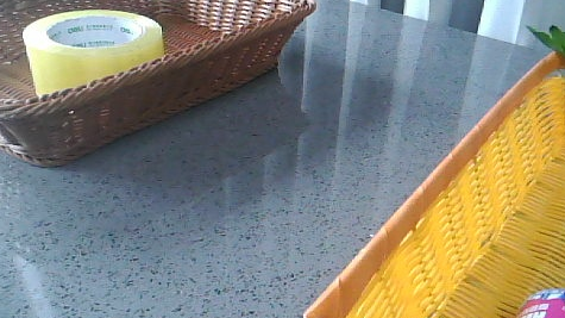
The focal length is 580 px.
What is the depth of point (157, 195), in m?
0.43
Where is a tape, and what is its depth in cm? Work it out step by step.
Pixel: (77, 47)
Edge pixels: (29, 59), (159, 26)
Size in the image = √((159 - 29)² + (59 - 26)²) = 134 px
True size ≈ 11.3 cm
Depth = focal length · true size / size in the image = 580 · 11.3 / 134 = 48.9 cm
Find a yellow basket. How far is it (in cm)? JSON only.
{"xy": [521, 213], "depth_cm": 41.8}
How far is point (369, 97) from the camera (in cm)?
57.9
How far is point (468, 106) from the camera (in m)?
0.57
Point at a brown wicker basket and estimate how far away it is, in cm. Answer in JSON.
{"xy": [207, 26], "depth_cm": 67.9}
